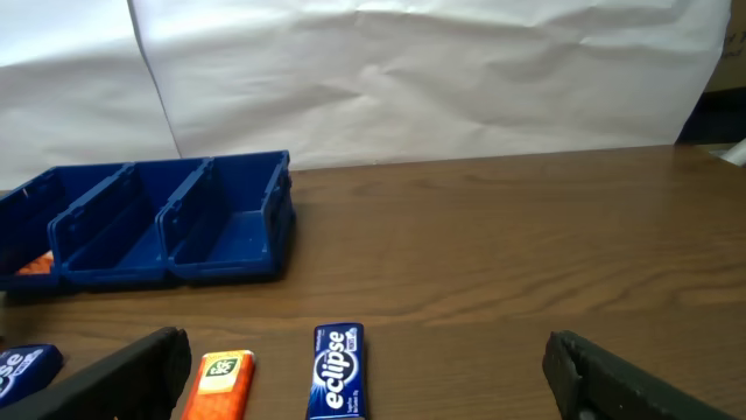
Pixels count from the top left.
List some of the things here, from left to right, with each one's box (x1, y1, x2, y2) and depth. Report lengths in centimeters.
1. blue plastic bin: [0, 163, 121, 292]; 42.2 cm
2. blue eclipse gum pack: [0, 344, 63, 407]; 27.8 cm
3. blue plastic bin: [49, 159, 206, 288]; 41.0 cm
4. blue plastic bin: [159, 152, 295, 281]; 49.4 cm
5. orange tic tac box: [182, 350, 254, 420]; 26.2 cm
6. blue eclipse gum pack: [307, 323, 367, 420]; 24.9 cm

